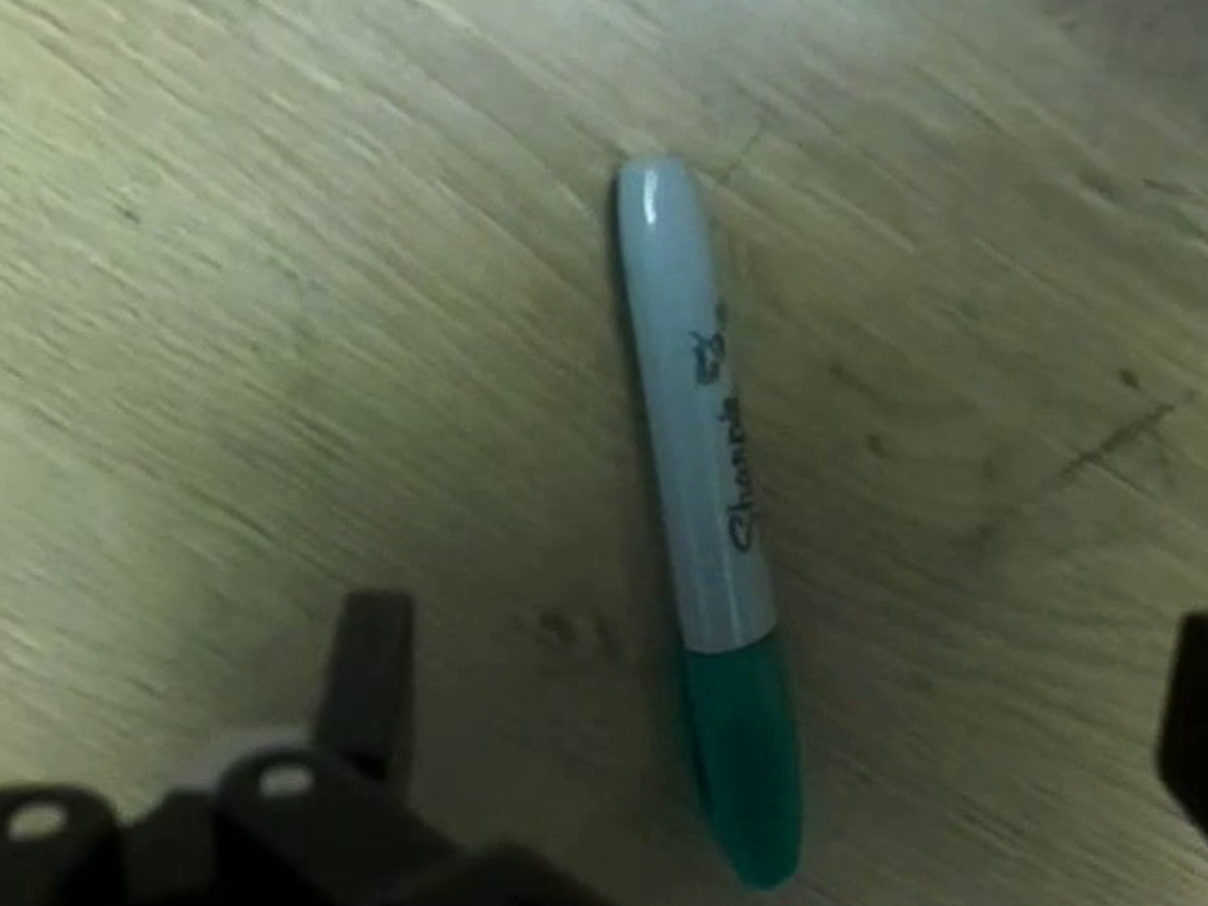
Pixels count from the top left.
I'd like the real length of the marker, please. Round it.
14 centimetres
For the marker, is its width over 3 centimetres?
no
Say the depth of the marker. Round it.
26 centimetres
